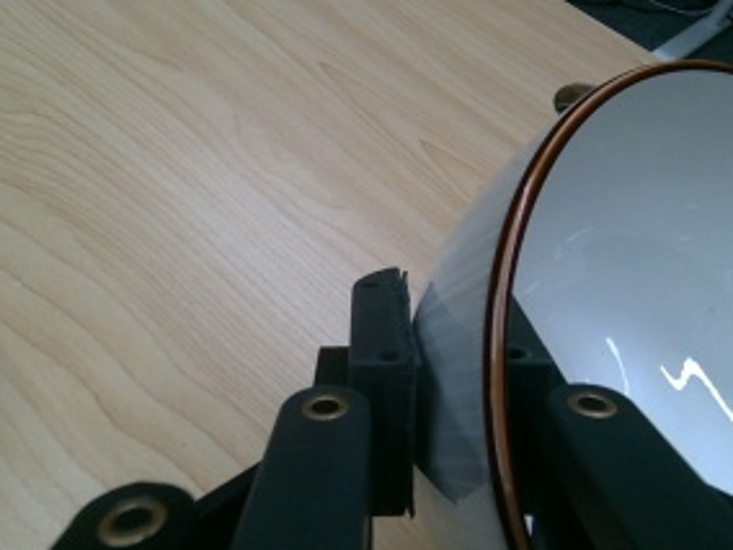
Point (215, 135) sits 26.8 centimetres from the camera.
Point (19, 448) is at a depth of 18.3 centimetres.
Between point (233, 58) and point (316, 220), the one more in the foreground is point (316, 220).
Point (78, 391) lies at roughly 19.5 centimetres from the camera.
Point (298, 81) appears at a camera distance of 29.7 centimetres.
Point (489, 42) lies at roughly 33.9 centimetres from the camera.
